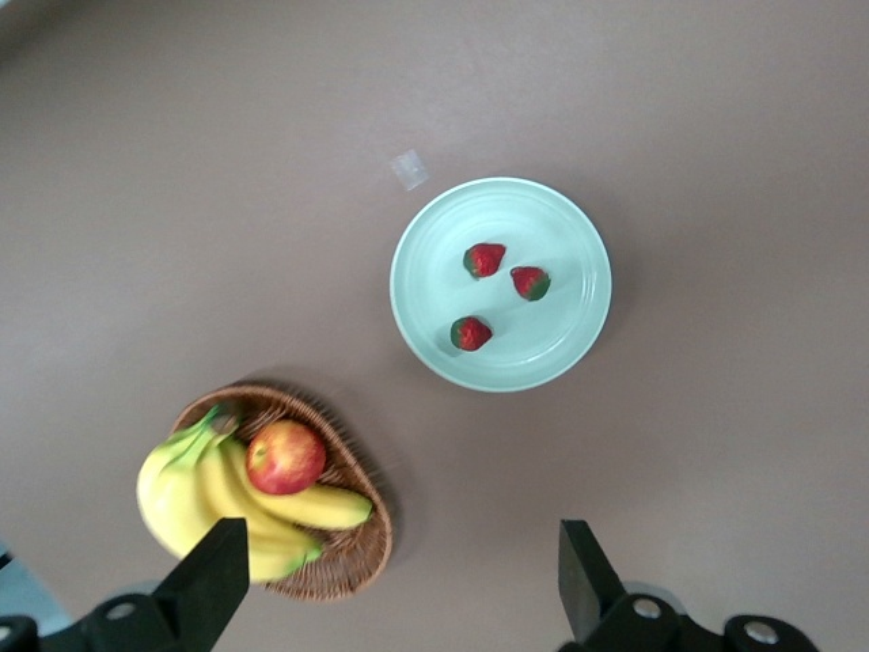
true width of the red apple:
7.7 cm.
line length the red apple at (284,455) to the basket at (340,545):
16.5 cm.
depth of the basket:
60.1 cm.
